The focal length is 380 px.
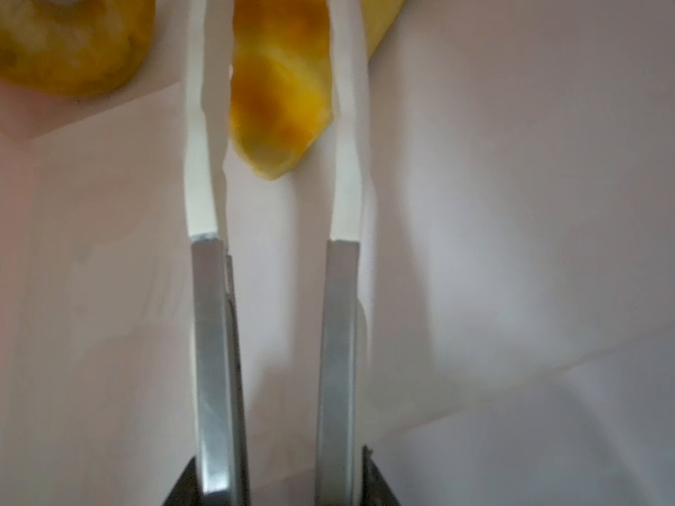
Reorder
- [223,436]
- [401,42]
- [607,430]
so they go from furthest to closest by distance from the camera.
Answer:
[401,42] → [607,430] → [223,436]

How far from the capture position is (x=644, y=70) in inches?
5.38

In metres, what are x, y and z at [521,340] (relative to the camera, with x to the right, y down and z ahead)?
(0.058, 0.027, 0.134)

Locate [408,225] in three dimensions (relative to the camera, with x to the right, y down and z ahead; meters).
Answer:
(0.024, -0.009, 0.146)

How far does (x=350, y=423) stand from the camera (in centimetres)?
8.3

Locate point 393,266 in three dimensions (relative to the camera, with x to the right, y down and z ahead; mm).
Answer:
(19, 5, 145)

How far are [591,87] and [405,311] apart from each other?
0.092 meters

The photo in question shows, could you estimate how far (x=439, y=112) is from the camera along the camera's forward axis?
15.0cm

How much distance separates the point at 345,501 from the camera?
0.257 feet

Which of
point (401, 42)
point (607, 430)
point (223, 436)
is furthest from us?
point (401, 42)

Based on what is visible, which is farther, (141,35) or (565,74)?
(141,35)

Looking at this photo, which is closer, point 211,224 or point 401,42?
point 211,224

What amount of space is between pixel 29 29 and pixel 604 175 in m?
0.218

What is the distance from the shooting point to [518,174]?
14.0 centimetres

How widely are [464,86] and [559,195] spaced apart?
4.9 cm

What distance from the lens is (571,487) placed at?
12.6 cm

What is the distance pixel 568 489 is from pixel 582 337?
0.140ft

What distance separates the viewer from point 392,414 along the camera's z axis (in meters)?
0.140

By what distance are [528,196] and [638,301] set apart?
42 millimetres

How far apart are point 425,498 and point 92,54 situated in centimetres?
21.3

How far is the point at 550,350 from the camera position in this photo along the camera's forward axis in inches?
5.21

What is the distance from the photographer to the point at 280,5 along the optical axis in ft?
0.415

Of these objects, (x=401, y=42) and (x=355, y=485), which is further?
(x=401, y=42)
